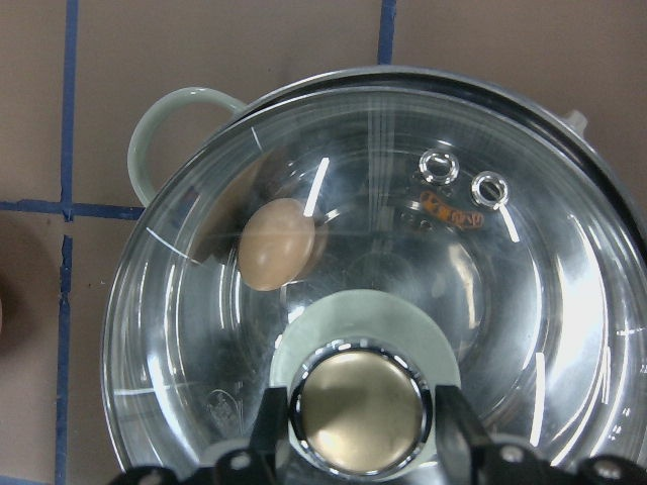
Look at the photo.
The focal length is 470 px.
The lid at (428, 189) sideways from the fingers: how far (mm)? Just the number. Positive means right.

45

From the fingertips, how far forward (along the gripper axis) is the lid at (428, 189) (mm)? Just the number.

110

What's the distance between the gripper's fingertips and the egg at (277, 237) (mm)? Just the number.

131

